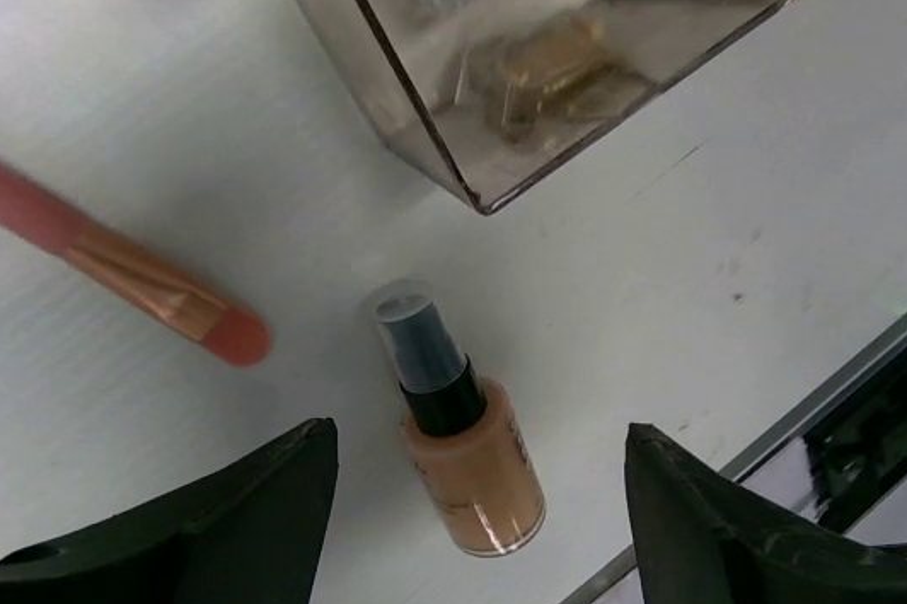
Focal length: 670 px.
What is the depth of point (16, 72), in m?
0.140
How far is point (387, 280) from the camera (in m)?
0.200
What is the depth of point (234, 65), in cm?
15.8
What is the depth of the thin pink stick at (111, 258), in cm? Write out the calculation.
Physical size: about 1.3 cm
Opposite edges: (98, 282), (125, 236)
Apparent size = sqrt((125 - 98)^2 + (282 - 236)^2) = 53 px
Depth = focal length * physical size / apparent size = 670 * 1.3 / 53 = 16.4 cm
